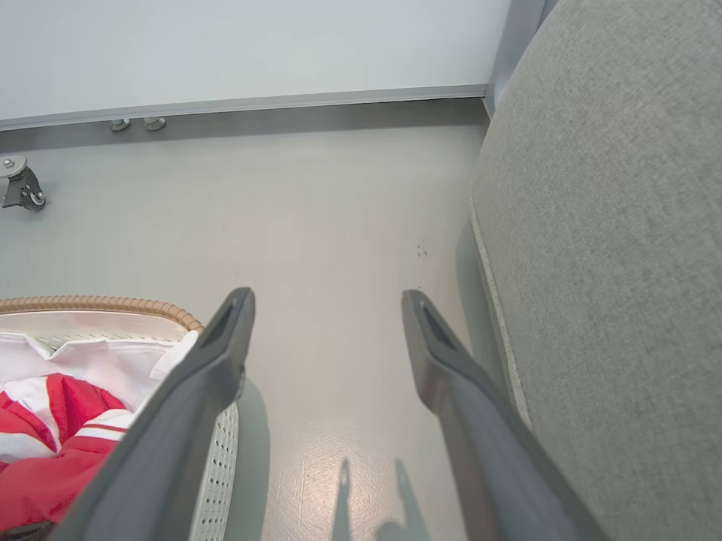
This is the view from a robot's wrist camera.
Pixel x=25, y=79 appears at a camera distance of 0.486m.
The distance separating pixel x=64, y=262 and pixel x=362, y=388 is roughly 0.451m.
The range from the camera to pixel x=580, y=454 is 0.201m.
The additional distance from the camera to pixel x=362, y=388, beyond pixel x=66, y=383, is 0.113m.
